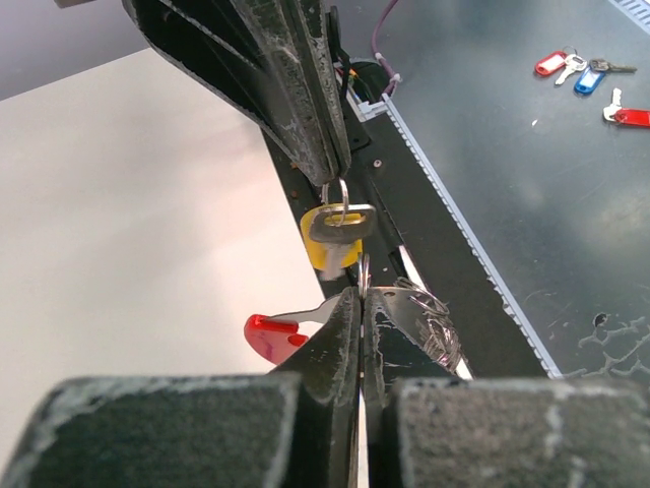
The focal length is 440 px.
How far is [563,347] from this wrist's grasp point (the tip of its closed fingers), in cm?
29.7

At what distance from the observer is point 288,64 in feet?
0.39

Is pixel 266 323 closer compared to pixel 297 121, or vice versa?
pixel 297 121

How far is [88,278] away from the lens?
0.51 m

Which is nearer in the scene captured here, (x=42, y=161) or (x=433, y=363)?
(x=433, y=363)

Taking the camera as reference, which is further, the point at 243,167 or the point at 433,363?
the point at 243,167

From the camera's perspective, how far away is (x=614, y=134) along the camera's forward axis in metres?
0.45

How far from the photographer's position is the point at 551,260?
0.40 m

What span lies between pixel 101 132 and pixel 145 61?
0.458ft

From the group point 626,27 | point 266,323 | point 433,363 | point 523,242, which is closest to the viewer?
point 433,363

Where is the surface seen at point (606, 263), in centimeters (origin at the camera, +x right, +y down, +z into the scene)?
(26.7, 1.9, 38.6)

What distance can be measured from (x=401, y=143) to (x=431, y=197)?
0.08 m

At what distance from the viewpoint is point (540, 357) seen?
0.36 m

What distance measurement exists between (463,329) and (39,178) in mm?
562

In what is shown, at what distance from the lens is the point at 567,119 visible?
472 millimetres

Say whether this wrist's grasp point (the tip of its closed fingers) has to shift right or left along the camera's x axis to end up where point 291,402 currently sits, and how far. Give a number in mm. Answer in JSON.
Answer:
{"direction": "left", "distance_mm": 16}

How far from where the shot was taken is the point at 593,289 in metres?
0.38

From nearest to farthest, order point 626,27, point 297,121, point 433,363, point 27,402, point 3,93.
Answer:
point 433,363, point 297,121, point 27,402, point 626,27, point 3,93

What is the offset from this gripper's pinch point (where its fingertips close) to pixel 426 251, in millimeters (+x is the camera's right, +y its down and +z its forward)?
(89, -11, 283)

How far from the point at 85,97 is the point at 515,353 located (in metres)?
0.66

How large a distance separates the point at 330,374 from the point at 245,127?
0.53 meters

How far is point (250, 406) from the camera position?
0.03 metres

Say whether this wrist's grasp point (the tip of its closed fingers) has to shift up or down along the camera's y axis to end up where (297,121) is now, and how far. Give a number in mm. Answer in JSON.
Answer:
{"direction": "up", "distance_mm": 54}

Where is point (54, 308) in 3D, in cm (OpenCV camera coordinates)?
(-28.9, 7.0, 49.7)

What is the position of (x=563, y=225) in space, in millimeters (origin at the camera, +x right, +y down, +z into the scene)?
(238, -19, 414)

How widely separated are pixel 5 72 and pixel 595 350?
0.89m

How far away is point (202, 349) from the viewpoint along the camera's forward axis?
1.437 feet
